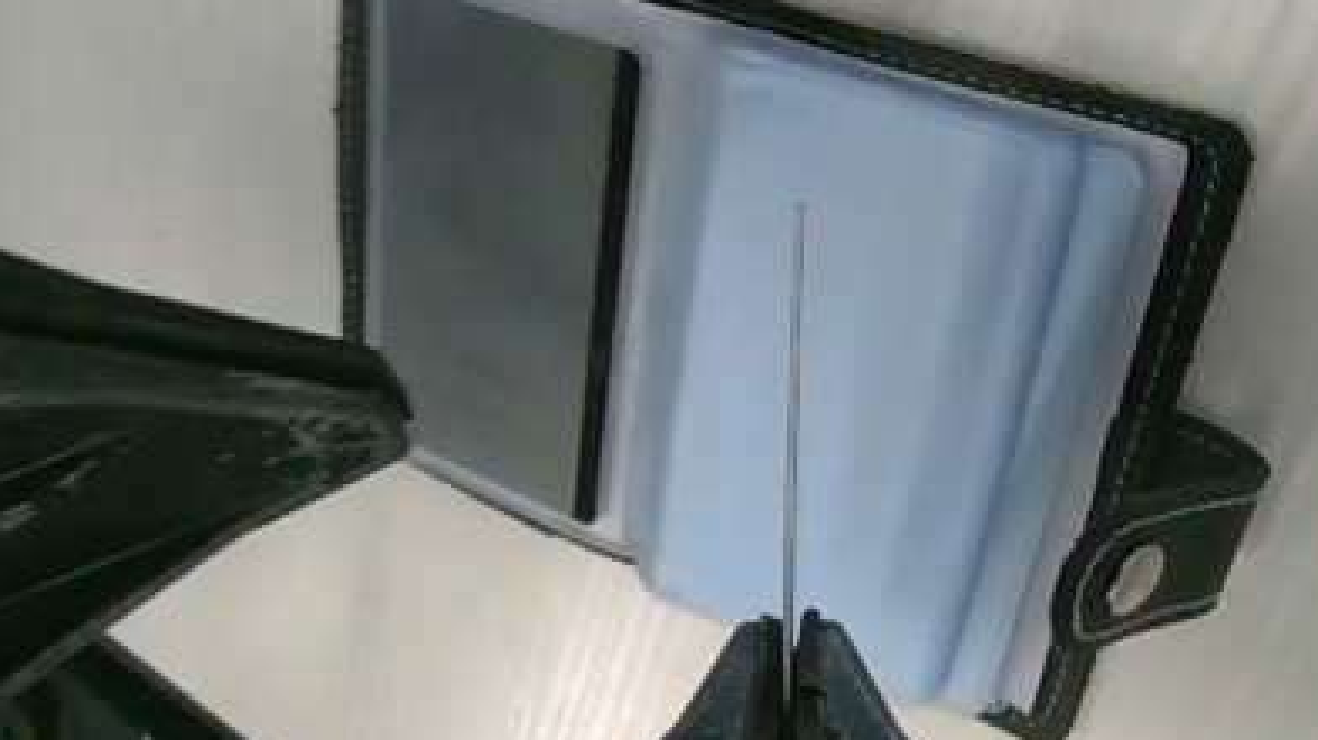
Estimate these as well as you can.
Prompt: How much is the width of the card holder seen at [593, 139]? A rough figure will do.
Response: 10 centimetres

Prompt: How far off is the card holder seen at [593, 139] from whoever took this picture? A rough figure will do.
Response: 21 centimetres

